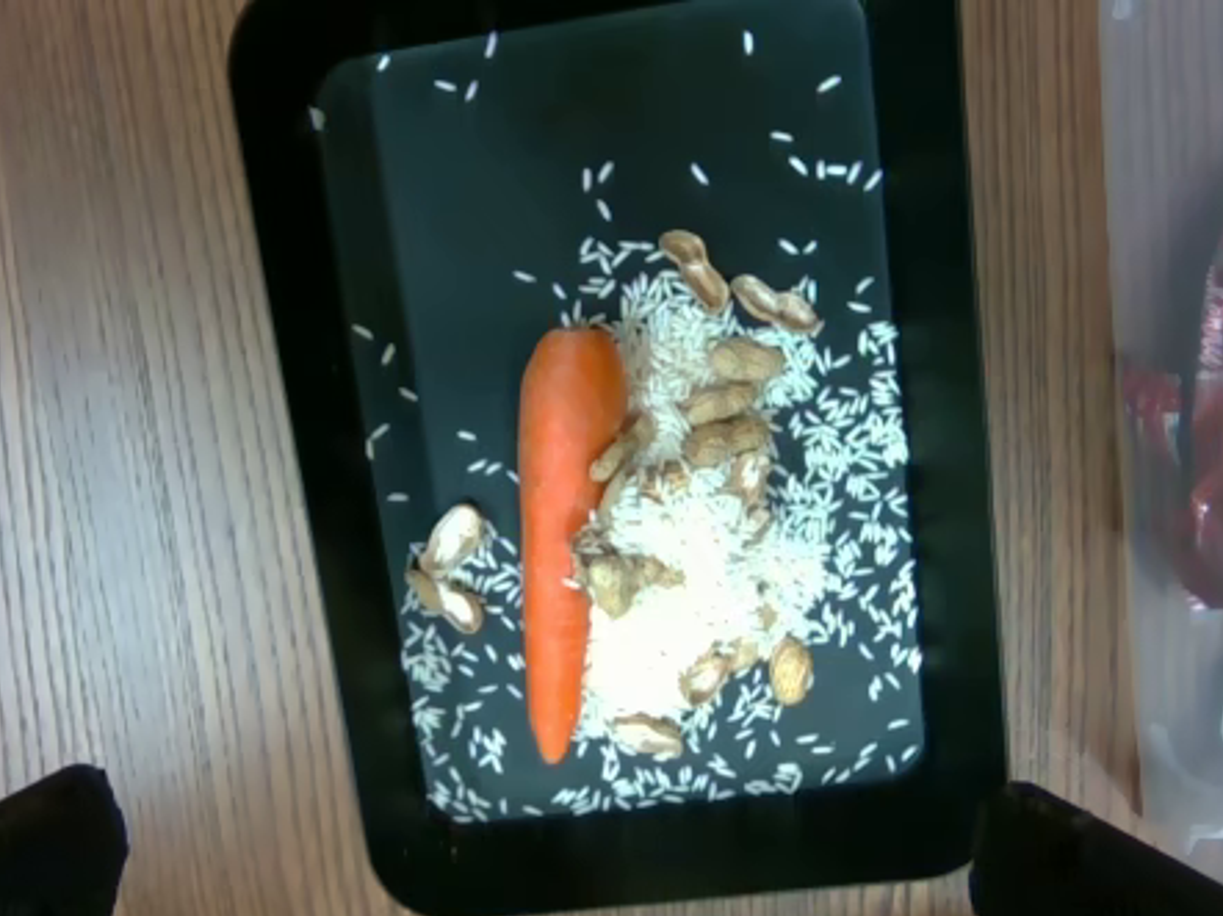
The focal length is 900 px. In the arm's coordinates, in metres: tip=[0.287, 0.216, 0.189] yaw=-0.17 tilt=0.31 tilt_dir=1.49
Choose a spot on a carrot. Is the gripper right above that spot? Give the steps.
Carrot: pixel (557, 541)
Where the gripper would land: (564, 534)
Gap right in the picture ≈ -0.003 m
Gap up in the picture ≈ -0.002 m
Picture right, in the arm's axes = (cos(yaw), sin(yaw)) = (cos(-0.17), sin(-0.17)) = (0.986, -0.169)
Picture up, in the arm's axes = (-sin(yaw), cos(yaw)) = (0.169, 0.986)
Move = gap right * picture right + gap up * picture up = -0.003 * (0.986, -0.169) + (-0.002) * (0.169, 0.986) = (-0.003, -0.001) m
Target = tip + move = (0.287, 0.216) + (-0.003, -0.001) = (0.284, 0.215) m
Distance to move = sqrt((-0.003)^2 + (-0.001)^2) = 0.003 m
Lined up (within 0.02 m)? 0.003 < 0.02, so yes
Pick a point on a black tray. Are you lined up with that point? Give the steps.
Black tray: pixel (325, 416)
Where the gripper would land: (564, 534)
Gap right in the picture ≈ -0.076 m
Gap up in the picture ≈ 0.033 m
Picture right, in the arm's axes = (cos(yaw), sin(yaw)) = (cos(-0.17), sin(-0.17)) = (0.986, -0.169)
Picture up, in the arm's axes = (-sin(yaw), cos(yaw)) = (0.169, 0.986)
Move = gap right * picture right + gap up * picture up = -0.076 * (0.986, -0.169) + 0.033 * (0.169, 0.986) = (-0.069, 0.045) m
Target = tip + move = (0.287, 0.216) + (-0.069, 0.045) = (0.218, 0.261) m
Distance to move = sqrt((-0.069)^2 + 0.045^2) = 0.082 m
Lined up (within 0.02 m)? 0.082 >= 0.02, so no
